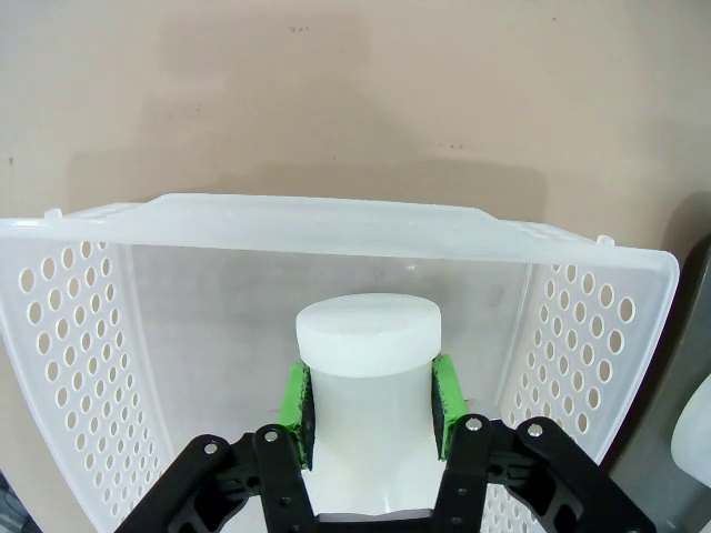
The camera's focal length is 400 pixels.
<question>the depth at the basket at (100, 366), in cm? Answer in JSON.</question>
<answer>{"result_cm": 14.4}</answer>
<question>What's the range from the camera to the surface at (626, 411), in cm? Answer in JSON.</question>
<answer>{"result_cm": 10.9}</answer>
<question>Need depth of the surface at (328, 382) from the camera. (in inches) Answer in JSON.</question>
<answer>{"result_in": 5.0}</answer>
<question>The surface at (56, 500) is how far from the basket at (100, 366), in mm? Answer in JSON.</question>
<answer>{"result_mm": 226}</answer>
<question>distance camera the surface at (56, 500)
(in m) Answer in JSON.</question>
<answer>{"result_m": 0.231}</answer>
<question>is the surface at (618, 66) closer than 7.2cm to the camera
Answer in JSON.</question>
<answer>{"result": false}</answer>
